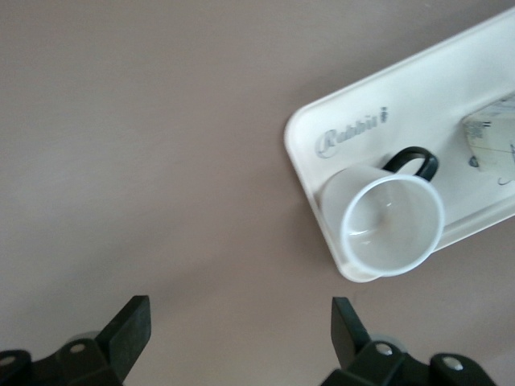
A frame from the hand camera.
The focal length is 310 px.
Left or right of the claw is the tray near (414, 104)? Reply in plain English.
Relative to the end effector, the tray near (414, 104) falls on the right.
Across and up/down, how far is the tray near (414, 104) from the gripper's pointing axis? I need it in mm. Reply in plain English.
To line the gripper up with the tray near (414, 104) in its own frame, it should move 177 mm right and 147 mm up.
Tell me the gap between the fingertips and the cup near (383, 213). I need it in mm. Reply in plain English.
The cup near (383, 213) sits 254 mm from the gripper's fingertips.
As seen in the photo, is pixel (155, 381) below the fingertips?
Yes.
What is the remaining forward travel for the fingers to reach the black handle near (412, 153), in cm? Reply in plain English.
Ignoring sideways offset, the black handle near (412, 153) is ahead of the fingertips along the approach axis by 16.8 cm.
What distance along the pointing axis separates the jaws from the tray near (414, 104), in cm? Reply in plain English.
The fingertips would draw even with the tray near (414, 104) after a forward move of 18.6 cm.
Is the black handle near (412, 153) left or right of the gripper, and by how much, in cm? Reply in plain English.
Measured sideways from the fingers, the position of the black handle near (412, 153) is 16.9 cm right.
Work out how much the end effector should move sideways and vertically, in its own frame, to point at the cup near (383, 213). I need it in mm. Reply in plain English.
To center the cup near (383, 213) on the tool axis, the gripper moves 153 mm right and 25 mm up.
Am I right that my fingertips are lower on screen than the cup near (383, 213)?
Yes.
